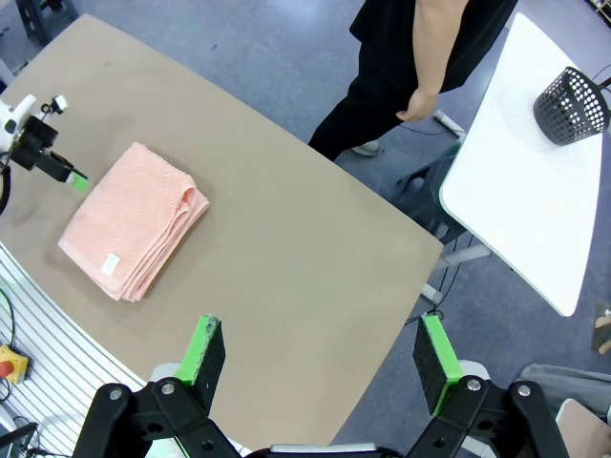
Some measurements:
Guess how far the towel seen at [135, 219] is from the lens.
Roughly 0.59 meters from the viewpoint.

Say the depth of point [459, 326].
1.66 meters from the camera.

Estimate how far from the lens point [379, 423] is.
The camera is 1.51 meters from point [379, 423].

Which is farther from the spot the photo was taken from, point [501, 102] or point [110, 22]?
Point [110, 22] lies farther out.

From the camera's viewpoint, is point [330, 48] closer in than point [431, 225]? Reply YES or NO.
NO.

